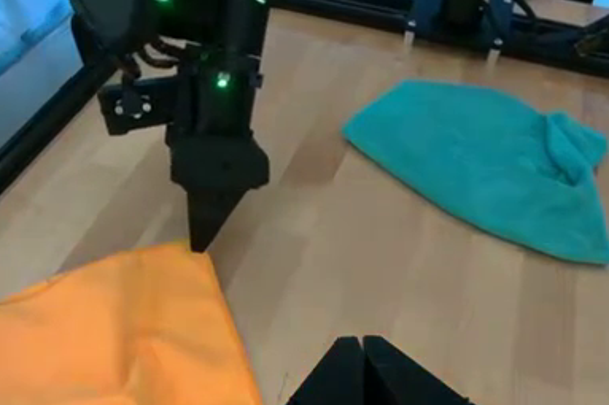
### Up or down, in the image from the gripper's camera, to point the fingers at the orange cloth at (89, 374)?
Down.

### Along the direction of approach, how far does the orange cloth at (89, 374) lie ahead of the tips? In meters, please. A rough figure will do.
Approx. 0.22 m.

### How far is the orange cloth at (89, 374) laterally from where the fingertips are? In meters, please. A rough figure will do.
Close to 0.16 m left.

